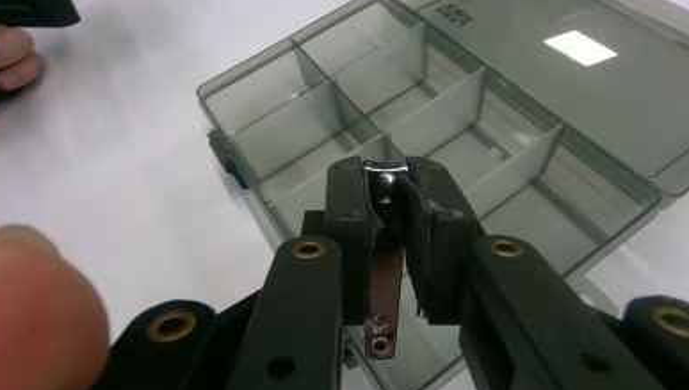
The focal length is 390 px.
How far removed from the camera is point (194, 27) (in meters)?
0.331

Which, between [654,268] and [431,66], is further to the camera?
[431,66]

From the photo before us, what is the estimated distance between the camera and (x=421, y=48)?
0.224 metres

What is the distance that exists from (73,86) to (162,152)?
0.130 metres

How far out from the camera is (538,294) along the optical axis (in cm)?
6.2

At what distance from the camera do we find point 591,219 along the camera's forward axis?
182mm

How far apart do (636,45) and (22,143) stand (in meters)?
0.429

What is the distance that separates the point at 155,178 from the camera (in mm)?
252

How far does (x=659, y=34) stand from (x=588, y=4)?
0.048m

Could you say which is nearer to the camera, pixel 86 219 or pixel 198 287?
pixel 198 287

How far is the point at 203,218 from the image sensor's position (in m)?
0.229

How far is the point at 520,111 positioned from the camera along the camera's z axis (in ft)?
0.615

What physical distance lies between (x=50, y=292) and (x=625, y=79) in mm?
274

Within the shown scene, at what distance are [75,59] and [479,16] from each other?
33.6 cm

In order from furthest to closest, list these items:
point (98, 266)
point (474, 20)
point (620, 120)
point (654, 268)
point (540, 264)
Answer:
point (474, 20)
point (98, 266)
point (620, 120)
point (654, 268)
point (540, 264)

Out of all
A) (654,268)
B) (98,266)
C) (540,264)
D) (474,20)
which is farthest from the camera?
(474,20)

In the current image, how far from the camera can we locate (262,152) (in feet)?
0.701

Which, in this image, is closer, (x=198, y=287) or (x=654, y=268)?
(x=654, y=268)

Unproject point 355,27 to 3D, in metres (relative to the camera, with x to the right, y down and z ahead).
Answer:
(0.007, -0.102, 0.237)

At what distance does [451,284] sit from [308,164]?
0.162 meters

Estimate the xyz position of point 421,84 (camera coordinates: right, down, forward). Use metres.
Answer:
(0.049, -0.070, 0.246)

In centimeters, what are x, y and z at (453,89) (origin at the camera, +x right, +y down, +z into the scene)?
(5.3, -5.1, 18.7)

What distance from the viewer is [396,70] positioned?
0.227 metres
